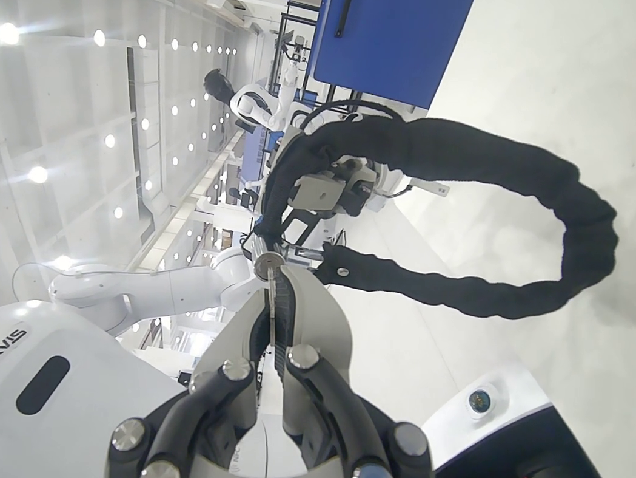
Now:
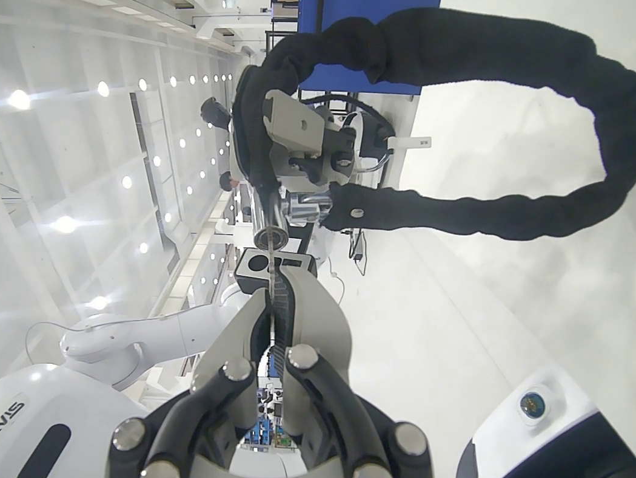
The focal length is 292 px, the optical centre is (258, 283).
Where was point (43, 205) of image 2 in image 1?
[16, 150]
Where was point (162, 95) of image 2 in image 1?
[161, 56]
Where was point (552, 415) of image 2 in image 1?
[495, 411]
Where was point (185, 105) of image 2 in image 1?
[184, 71]
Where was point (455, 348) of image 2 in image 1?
[411, 350]
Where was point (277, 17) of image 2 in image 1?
[293, 1]
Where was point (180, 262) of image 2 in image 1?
[155, 234]
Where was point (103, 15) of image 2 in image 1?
out of view
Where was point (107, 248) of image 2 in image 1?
[79, 207]
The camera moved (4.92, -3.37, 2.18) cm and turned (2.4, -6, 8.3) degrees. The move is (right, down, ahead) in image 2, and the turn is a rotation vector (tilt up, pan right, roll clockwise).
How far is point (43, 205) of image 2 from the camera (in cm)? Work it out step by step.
Match in image 1: (16, 150)
Lens distortion: too large to triangulate
Depth ≈ 346.6 cm
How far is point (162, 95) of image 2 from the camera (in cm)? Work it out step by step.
Match in image 1: (161, 56)
Lens distortion: too large to triangulate
Depth ≈ 535.3 cm
